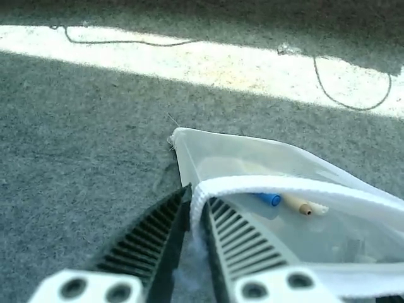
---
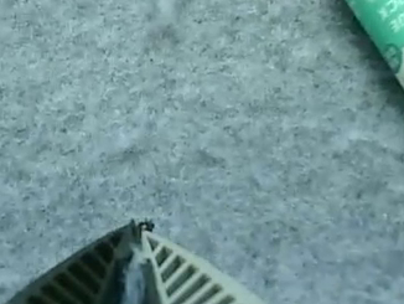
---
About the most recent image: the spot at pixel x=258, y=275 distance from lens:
14 centimetres
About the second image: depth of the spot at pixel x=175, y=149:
15 centimetres
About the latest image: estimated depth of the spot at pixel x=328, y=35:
15 centimetres
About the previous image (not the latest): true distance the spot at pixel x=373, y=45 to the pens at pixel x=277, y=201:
26 centimetres
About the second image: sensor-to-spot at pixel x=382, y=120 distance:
15 centimetres
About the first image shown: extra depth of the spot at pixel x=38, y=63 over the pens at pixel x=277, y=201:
5 centimetres
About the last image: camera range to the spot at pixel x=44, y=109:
16 centimetres
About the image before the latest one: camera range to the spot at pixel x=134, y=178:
30 centimetres
